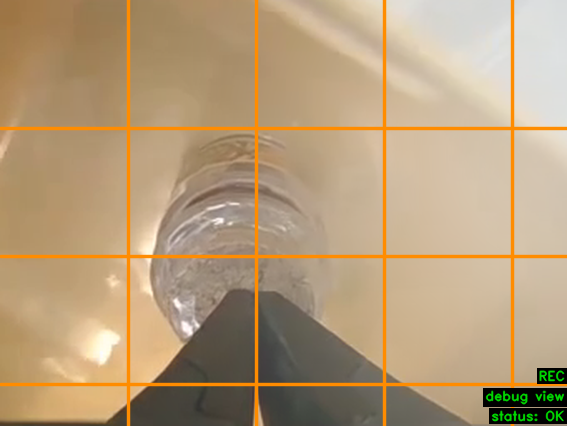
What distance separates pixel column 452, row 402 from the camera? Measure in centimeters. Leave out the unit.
19.8

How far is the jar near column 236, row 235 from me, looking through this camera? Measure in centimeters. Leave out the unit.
12.7

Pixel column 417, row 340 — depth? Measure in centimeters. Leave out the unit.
19.0

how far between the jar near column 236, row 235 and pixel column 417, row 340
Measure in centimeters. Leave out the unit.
9.2

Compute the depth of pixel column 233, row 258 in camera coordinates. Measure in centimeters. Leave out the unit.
12.4

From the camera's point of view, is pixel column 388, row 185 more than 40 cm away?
nope

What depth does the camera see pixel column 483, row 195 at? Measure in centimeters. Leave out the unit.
17.3

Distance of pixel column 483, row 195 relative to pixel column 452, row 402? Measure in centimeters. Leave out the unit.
7.6

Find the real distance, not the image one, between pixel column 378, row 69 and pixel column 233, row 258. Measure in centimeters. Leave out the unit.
7.2

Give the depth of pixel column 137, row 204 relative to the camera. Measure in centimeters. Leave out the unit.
16.9

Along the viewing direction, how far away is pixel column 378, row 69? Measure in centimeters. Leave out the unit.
15.8

